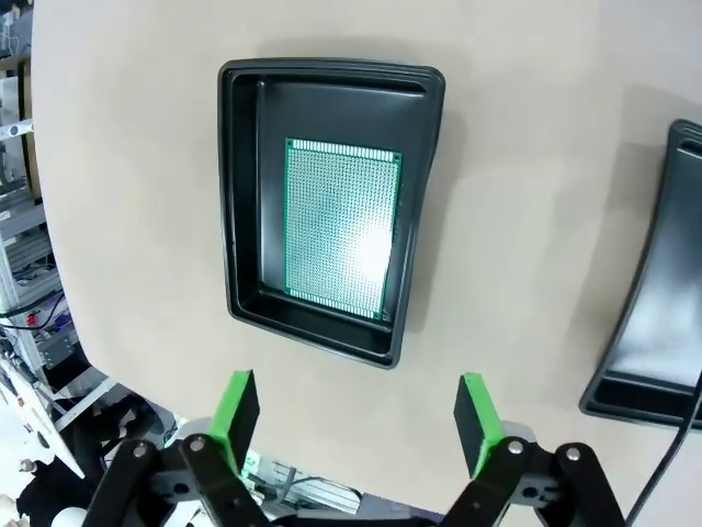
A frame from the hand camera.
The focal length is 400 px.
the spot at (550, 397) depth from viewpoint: 26 cm
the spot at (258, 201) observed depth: 28 cm
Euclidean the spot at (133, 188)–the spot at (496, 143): 31 cm
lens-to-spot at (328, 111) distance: 23 cm
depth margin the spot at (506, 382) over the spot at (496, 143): 6 cm
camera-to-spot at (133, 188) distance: 32 cm
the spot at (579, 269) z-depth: 21 cm
